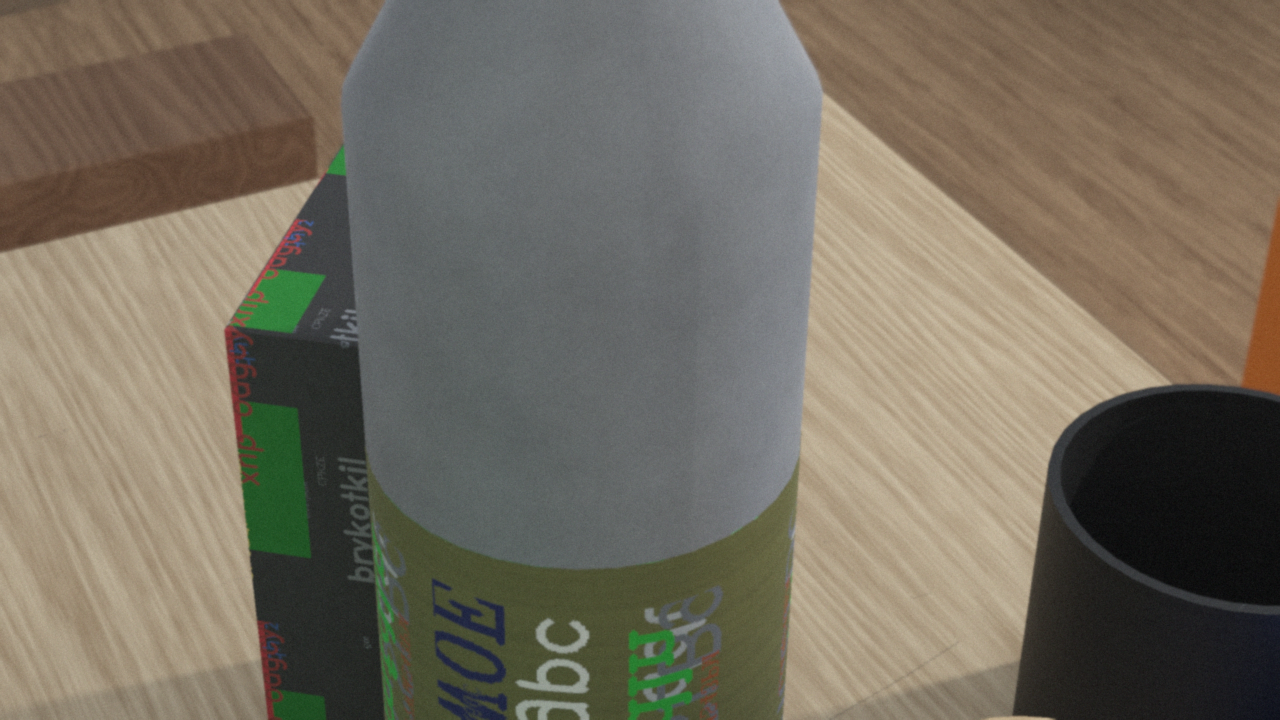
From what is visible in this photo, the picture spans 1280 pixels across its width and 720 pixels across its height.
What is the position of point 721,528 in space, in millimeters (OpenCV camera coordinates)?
(15, 32, 430)

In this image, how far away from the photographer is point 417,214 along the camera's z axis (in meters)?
0.39

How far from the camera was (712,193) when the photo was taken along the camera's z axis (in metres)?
0.39

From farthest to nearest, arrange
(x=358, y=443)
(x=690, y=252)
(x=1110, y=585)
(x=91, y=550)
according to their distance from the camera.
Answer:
(x=91, y=550)
(x=1110, y=585)
(x=358, y=443)
(x=690, y=252)

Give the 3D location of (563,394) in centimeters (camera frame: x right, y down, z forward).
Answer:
(-1.4, 0.6, 40.1)

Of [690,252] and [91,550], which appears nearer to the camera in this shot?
[690,252]

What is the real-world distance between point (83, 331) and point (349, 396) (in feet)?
1.02

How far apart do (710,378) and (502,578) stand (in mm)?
58

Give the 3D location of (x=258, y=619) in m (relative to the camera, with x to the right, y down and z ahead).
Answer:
(-0.087, 0.059, 0.519)

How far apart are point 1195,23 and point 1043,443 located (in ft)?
7.85

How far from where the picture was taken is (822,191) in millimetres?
843

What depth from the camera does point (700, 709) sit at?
45.4cm

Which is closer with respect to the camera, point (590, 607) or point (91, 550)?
point (590, 607)

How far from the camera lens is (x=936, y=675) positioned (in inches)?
24.72

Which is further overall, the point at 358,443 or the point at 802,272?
the point at 358,443

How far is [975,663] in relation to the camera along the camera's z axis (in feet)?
2.07

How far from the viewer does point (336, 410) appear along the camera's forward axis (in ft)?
1.57

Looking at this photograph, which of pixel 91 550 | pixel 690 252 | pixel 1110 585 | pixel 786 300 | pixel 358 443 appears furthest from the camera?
pixel 91 550

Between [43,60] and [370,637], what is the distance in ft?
8.15

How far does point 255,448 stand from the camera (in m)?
0.49

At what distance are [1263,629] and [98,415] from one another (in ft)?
1.24

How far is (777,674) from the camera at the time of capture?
1.560ft

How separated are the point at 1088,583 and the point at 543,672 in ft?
0.53
